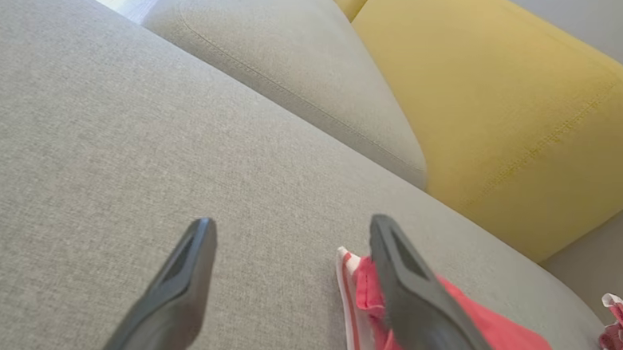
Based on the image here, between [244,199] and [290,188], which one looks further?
[290,188]

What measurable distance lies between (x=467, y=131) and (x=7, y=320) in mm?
799

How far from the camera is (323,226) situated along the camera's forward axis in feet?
0.938

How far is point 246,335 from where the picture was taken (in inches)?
7.22

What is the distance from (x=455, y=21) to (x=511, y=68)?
0.965ft

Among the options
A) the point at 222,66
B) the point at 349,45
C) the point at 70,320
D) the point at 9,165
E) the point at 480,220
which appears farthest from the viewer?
the point at 349,45

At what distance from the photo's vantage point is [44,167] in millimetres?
179

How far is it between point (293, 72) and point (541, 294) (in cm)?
46.0

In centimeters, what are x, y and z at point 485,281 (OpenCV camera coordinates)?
(17.5, 10.7, 39.5)

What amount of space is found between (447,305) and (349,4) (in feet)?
5.805

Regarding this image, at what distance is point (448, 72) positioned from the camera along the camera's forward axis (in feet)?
3.044

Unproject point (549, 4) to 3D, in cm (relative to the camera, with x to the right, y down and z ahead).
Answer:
(72.2, -51.9, 122.8)

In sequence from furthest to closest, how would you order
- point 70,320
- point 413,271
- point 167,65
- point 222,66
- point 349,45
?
point 349,45 > point 222,66 > point 167,65 > point 70,320 > point 413,271

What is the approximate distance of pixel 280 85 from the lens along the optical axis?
0.595 meters

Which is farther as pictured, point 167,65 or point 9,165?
point 167,65

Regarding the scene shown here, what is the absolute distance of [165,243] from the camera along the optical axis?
191mm

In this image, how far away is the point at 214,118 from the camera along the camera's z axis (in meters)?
0.307

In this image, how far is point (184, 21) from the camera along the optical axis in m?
0.553

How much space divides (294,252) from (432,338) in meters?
0.178

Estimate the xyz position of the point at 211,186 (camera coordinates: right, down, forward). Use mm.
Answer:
(-63, 7, 242)

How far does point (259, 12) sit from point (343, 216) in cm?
50.5

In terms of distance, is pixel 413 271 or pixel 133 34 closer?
pixel 413 271

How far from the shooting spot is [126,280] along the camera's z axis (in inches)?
6.53
